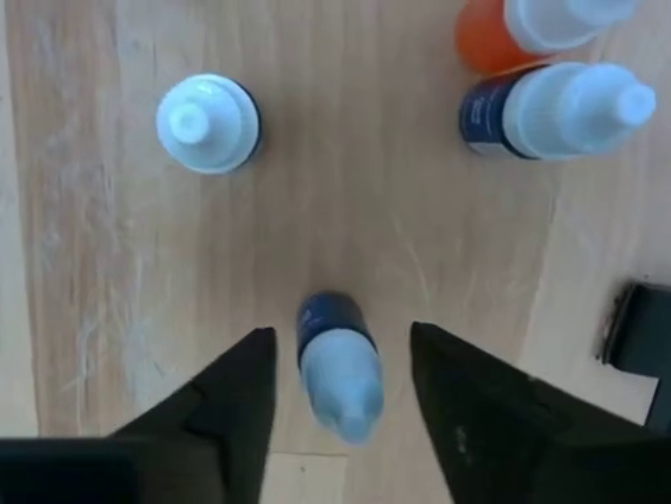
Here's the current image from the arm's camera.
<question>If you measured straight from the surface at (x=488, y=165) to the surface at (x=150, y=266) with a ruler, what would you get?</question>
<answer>approximately 88 millimeters</answer>
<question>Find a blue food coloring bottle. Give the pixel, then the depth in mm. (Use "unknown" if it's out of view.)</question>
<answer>(x=336, y=367), 88 millimeters</answer>
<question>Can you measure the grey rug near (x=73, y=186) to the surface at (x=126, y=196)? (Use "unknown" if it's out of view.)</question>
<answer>unknown</answer>
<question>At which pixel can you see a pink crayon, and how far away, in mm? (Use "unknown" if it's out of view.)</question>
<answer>unknown</answer>
